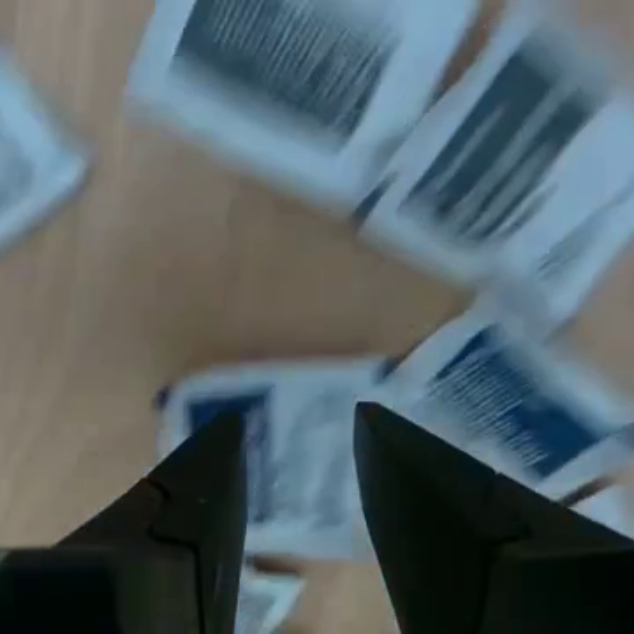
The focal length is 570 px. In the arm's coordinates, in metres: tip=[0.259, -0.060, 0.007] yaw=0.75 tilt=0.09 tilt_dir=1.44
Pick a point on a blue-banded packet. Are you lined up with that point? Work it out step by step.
Blue-banded packet: pixel (296, 397)
Going straight down, the gripper lands at: (285, 388)
Error right in the image ≈ 0.002 m
Error up in the image ≈ -0.002 m
Image right, in the arm's axes = (cos(yaw), sin(yaw)) = (cos(0.75), sin(0.75)) = (0.732, 0.682)
Image up, in the arm's axes = (-sin(yaw), cos(yaw)) = (-0.682, 0.732)
Move = error right × image right + error up × image up = 0.002 × (0.732, 0.682) + (-0.002) × (-0.682, 0.732) = (0.003, 0.000) m
New position = tip + move = (0.259, -0.060) + (0.003, 0.000) = (0.262, -0.060) m
Length of the move = √(0.003² + 0.000²) = 0.003 m
Lined up (within 0.02 m)? 0.003 < 0.02, so yes
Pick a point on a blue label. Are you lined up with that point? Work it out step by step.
Blue label: pixel (483, 386)
Going straight down, the gripper lands at: (285, 388)
Error right in the image ≈ 0.044 m
Error up in the image ≈ -0.001 m
Image right, in the arm's axes = (cos(yaw), sin(yaw)) = (cos(0.75), sin(0.75)) = (0.732, 0.682)
Image up, in the arm's axes = (-sin(yaw), cos(yaw)) = (-0.682, 0.732)
Move = error right × image right + error up × image up = 0.044 × (0.732, 0.682) + (-0.001) × (-0.682, 0.732) = (0.033, 0.029) m
New position = tip + move = (0.259, -0.060) + (0.033, 0.029) = (0.292, -0.031) m
Length of the move = √(0.033² + 0.029²) = 0.044 m
Lined up (within 0.02 m)? 0.044 ≥ 0.02, so no
